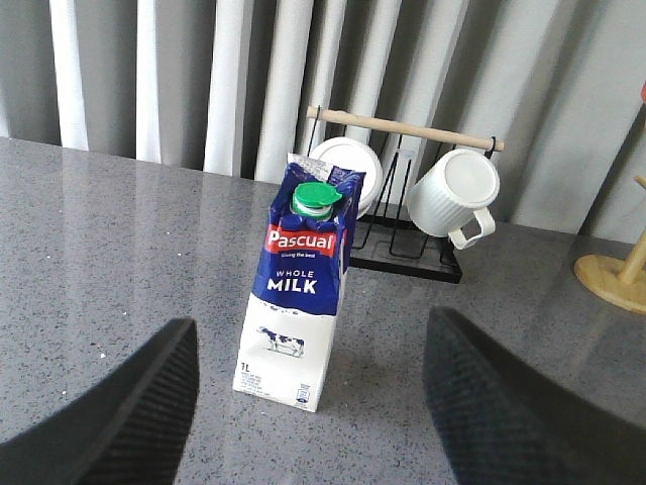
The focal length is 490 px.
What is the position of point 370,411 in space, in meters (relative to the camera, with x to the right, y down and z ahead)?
(0.042, 0.170, 0.441)

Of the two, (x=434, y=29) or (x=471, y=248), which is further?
(x=471, y=248)

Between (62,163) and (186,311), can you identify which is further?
(62,163)

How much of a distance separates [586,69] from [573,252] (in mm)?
282

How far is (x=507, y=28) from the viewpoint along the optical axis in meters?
0.690

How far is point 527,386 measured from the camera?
3.15 inches

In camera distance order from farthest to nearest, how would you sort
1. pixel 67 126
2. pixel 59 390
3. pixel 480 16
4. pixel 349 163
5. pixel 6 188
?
1. pixel 67 126
2. pixel 480 16
3. pixel 6 188
4. pixel 349 163
5. pixel 59 390

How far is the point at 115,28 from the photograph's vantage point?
2.366 feet

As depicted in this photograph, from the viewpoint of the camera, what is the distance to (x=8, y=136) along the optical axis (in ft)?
2.563

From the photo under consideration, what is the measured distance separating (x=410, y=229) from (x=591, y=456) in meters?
0.691

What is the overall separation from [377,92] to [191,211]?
1.056ft

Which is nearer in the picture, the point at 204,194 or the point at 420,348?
the point at 420,348

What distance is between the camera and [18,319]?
1.505ft

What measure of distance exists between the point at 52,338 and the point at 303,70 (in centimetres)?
48.1

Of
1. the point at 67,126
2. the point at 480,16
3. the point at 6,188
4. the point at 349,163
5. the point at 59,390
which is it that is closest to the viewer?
the point at 59,390

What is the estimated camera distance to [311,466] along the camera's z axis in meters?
0.384

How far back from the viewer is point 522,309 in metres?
0.629

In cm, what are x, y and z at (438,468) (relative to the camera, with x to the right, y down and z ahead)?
(9.4, 20.1, 40.5)

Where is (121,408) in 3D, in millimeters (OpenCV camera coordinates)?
(-30, 28, 75)

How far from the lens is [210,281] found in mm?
559

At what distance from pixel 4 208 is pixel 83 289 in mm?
195

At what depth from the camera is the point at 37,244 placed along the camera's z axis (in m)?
0.561

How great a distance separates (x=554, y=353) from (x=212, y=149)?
0.560 m
